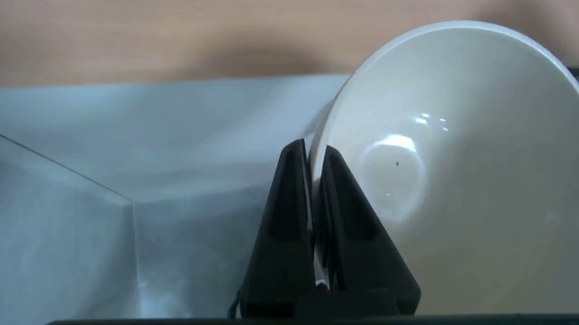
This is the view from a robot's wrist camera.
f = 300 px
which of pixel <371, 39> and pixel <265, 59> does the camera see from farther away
Pixel <371, 39>.
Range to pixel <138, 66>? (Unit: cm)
Roughly 15.7 centimetres.
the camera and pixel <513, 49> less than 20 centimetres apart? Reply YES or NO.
YES.
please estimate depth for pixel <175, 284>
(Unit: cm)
Roughly 83.5 centimetres.
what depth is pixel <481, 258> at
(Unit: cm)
Roughly 15.3 centimetres.
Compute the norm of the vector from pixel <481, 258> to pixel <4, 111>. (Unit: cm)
Roughly 30.0 centimetres.
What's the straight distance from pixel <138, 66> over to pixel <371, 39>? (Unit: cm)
Roughly 15.4 centimetres.
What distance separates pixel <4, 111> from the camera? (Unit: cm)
Roughly 18.8 centimetres.
